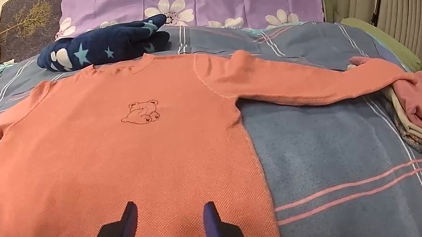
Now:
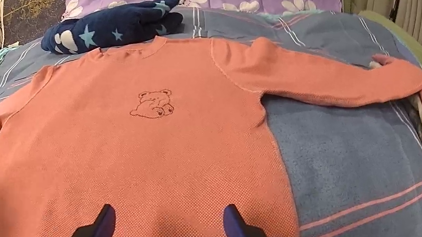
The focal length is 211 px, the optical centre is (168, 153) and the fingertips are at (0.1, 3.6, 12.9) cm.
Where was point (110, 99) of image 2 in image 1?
[103, 110]
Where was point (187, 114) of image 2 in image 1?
[171, 120]
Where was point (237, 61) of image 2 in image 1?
[217, 72]
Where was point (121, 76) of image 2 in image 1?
[113, 89]
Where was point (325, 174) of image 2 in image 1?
[297, 163]
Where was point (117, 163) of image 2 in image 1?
[109, 164]
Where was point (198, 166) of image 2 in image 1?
[181, 162]
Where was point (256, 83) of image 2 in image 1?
[233, 90]
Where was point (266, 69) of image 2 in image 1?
[243, 77]
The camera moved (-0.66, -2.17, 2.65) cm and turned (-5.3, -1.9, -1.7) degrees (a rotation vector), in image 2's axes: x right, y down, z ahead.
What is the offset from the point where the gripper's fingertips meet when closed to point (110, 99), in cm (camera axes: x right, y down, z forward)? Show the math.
Same point in image 1: (103, 110)
Lens distortion: small
Without the rotation = (103, 110) rotated by (5.3, 1.9, 1.7) degrees = (111, 88)
Shift in y = 88 - 99 = -11 px
Pixels from centre = 88 - 153 = -65 px
Depth = (focal length · move down - pixels from centre · move ahead) / shift = (211 · (-2.17) - (-65) · 2.65) / (-11) = (-457.87 - (-172.25)) / (-11) = -285.62 / (-11) = 26.0 cm
Right of the camera ≈ -7.4 cm
Down from the camera ≈ -6.9 cm
From the fingertips = (right, down, depth) - fingertips = (-7.4, -6.9, 26.0) - (0.1, 3.6, 12.9) = (-7.5, -10.5, 13.1) cm
Between the fingers? no
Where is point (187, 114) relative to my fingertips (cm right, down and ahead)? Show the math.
Same point in image 1: (171, 120)
Lens distortion: small
Without the rotation = (171, 120) rotated by (5.3, 1.9, 1.7) degrees = (179, 100)
Shift in y = 100 - 114 = -14 px
Pixels from centre = 100 - 153 = -53 px
Depth = (focal length · move down - pixels from centre · move ahead) / shift = (211 · (-2.17) - (-53) · 2.65) / (-14) = (-457.87 - (-140.45)) / (-14) = -317.42 / (-14) = 22.7 cm
Right of the camera = (x - centre x) · depth / focal length = (187 - 168) · 22.7 / 211 = 2.0 cm
Down from the camera = (y - centre y) · depth / focal length = (114 - 153) · 22.7 / 211 = -4.2 cm
From the fingertips = (right, down, depth) - fingertips = (2.0, -4.2, 22.7) - (0.1, 3.6, 12.9) = (1.9, -7.8, 9.8) cm
Between the fingers? no
